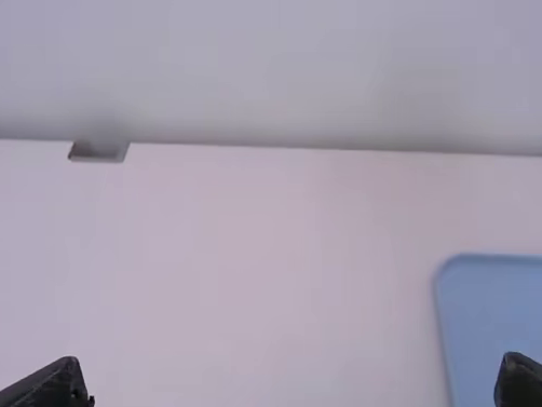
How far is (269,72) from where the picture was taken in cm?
44.1

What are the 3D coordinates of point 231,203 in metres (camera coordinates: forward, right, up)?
(0.443, -0.041, 0.000)

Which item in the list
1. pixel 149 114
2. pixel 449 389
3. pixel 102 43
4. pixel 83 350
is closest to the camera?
pixel 449 389

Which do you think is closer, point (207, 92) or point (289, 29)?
point (289, 29)

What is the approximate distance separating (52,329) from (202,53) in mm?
291

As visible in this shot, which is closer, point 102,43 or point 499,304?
point 499,304

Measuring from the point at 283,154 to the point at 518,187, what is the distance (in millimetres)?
260

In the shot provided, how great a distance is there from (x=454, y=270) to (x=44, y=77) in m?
0.465

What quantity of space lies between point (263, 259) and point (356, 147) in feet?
0.643

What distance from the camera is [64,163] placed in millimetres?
484

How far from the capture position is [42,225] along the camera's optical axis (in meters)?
0.433

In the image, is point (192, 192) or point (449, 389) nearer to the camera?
point (449, 389)

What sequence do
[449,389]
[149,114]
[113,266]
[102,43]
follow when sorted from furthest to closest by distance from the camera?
[149,114]
[102,43]
[113,266]
[449,389]

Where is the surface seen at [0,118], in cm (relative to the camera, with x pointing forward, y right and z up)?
(51.8, -32.1, 10.1)

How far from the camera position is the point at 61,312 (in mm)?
373

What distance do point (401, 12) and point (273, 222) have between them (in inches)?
8.92

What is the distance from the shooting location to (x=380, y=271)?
15.33 inches

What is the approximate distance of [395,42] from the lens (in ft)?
1.320

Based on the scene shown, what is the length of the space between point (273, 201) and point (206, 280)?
11.0cm

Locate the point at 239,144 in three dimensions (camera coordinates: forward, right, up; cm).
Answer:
(52.1, -3.8, 7.2)

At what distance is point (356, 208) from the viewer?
435 millimetres

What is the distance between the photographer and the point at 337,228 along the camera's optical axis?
420 mm

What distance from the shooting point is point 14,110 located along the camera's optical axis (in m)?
0.508
